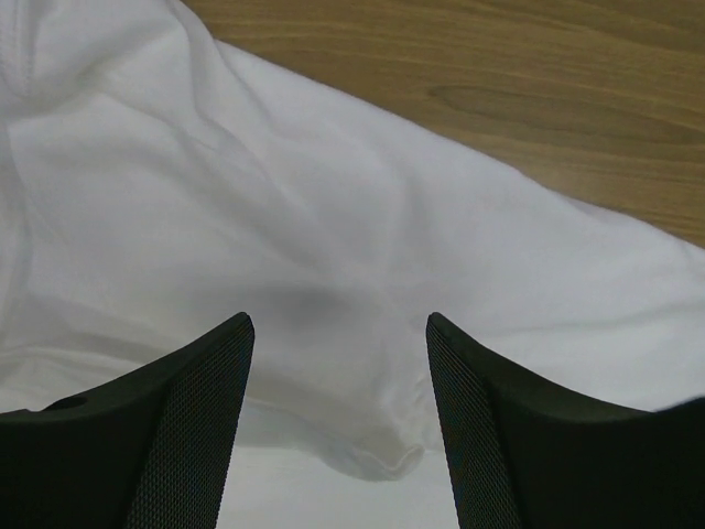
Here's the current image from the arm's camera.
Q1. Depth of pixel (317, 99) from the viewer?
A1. 19.2 centimetres

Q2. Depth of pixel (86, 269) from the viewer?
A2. 18.9 centimetres

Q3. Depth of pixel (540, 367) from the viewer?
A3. 22.7 centimetres

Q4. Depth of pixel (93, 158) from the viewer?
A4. 18.3 centimetres

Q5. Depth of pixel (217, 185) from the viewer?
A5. 19.2 centimetres

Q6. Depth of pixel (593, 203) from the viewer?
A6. 21.9 centimetres

